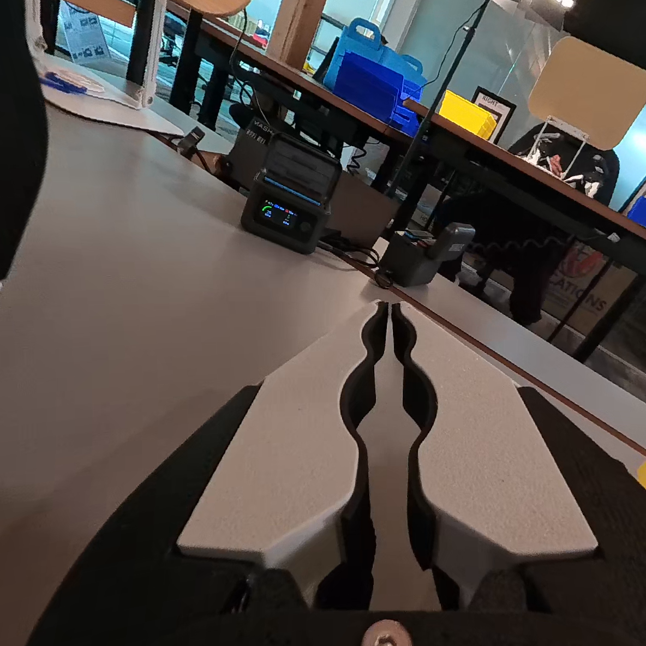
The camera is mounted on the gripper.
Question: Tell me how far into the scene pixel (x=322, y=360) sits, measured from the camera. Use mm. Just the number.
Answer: 106

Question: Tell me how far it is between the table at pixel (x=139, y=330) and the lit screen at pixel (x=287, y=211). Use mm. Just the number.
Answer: 219

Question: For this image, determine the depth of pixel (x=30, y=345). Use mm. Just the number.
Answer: 220

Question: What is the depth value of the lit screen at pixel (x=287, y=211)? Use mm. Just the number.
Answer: 434

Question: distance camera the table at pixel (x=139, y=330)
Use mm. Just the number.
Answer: 257

